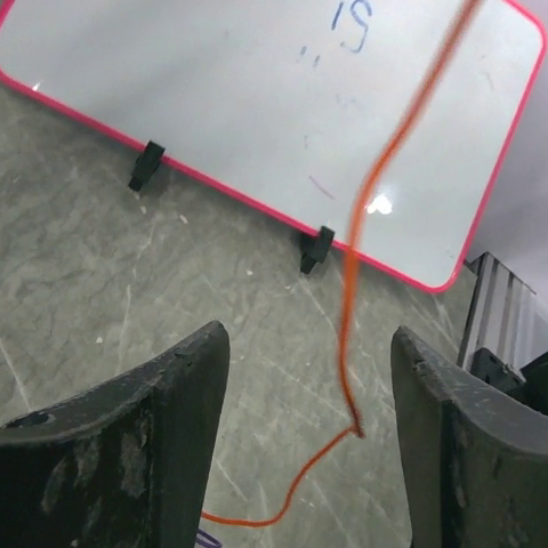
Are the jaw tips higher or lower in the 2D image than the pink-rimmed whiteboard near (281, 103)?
lower
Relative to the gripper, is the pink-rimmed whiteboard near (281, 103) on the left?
yes
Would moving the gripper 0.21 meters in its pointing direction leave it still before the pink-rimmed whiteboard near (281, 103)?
yes
